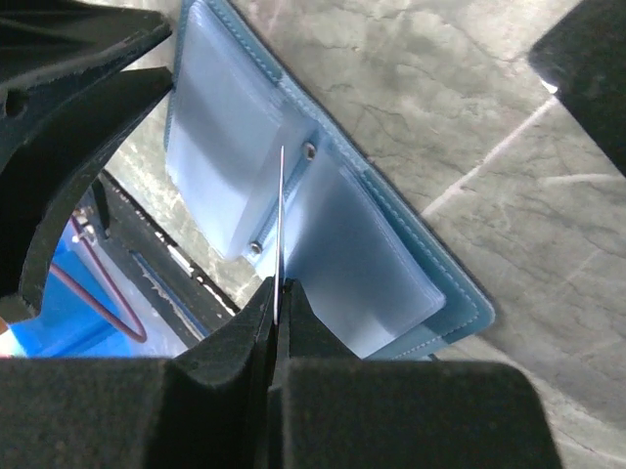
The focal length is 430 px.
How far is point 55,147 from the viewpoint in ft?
0.526

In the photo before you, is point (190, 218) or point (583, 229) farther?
point (190, 218)

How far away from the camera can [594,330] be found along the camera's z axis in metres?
0.108

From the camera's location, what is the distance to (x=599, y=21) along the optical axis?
77 mm

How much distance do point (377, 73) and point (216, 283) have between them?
0.191 m

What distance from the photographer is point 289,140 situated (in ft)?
0.487

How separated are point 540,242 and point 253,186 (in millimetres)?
105

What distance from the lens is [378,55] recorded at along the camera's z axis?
0.116 meters

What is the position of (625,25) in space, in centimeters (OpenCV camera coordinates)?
(5.4, -3.6, 7.5)

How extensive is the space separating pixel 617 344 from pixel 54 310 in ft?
1.925

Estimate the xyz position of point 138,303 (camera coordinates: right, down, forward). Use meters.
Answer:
(-0.183, 0.072, 0.438)

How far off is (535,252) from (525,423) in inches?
3.52

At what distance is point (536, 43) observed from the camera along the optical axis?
8.4 centimetres

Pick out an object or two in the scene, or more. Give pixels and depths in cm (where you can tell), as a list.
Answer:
- counter (513, 195): 10.7 cm
- credit card (281, 215)
- card holder (366, 264): 15.0 cm

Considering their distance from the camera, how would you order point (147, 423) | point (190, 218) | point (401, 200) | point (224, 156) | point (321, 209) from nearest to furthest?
point (147, 423) → point (401, 200) → point (321, 209) → point (224, 156) → point (190, 218)

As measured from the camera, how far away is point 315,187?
0.154 meters

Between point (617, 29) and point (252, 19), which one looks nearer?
point (617, 29)

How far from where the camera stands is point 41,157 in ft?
0.515
